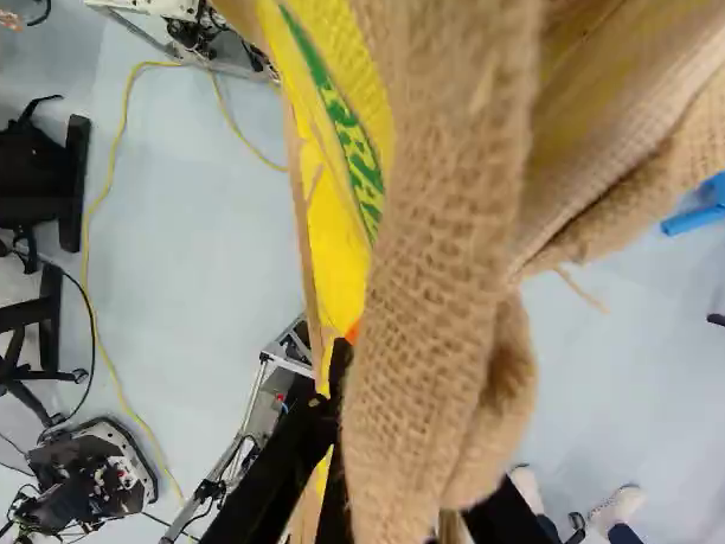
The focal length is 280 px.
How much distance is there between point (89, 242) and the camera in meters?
1.324

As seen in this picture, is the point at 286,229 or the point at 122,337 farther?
the point at 122,337

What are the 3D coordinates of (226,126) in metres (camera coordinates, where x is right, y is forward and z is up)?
(-0.532, 1.152, 0.572)

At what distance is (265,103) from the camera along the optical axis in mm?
1112

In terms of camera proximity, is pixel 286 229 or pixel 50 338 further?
pixel 50 338

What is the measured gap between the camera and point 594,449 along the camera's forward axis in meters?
1.207

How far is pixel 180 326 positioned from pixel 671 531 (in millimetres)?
2634

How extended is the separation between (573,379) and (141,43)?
7.265 feet

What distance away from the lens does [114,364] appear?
143.3 cm

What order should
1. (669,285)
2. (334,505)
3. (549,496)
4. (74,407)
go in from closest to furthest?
(334,505) < (669,285) < (549,496) < (74,407)

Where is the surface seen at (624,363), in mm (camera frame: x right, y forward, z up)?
(1104, 1120, -384)

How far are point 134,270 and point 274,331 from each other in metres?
0.697

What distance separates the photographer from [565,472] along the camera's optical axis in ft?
4.082

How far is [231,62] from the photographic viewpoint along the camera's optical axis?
1047 millimetres

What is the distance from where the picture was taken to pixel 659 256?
1.029m

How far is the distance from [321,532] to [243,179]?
128.3 cm

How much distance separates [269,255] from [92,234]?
0.831 metres

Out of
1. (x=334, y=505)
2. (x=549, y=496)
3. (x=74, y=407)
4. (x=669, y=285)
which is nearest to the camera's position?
(x=334, y=505)

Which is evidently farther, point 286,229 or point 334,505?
point 286,229

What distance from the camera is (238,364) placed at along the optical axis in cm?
134.9

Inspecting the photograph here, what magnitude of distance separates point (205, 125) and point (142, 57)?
0.348m

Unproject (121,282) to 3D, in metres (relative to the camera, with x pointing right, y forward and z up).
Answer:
(-1.114, 1.344, -0.051)

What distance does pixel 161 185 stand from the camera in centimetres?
123.4
